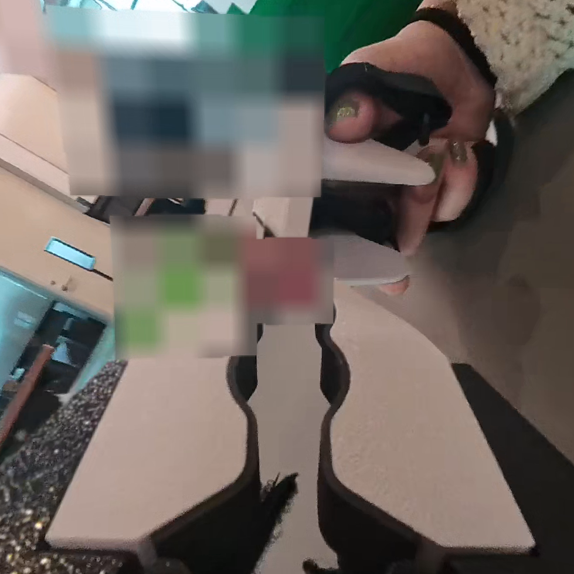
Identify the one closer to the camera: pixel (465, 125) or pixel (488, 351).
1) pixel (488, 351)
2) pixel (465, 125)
1
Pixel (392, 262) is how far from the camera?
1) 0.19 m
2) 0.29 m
1
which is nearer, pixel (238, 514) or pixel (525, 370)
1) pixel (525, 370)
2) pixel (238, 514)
2
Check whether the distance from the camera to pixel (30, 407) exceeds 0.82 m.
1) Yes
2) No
1
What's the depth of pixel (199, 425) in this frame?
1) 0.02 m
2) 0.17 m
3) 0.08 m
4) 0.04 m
3
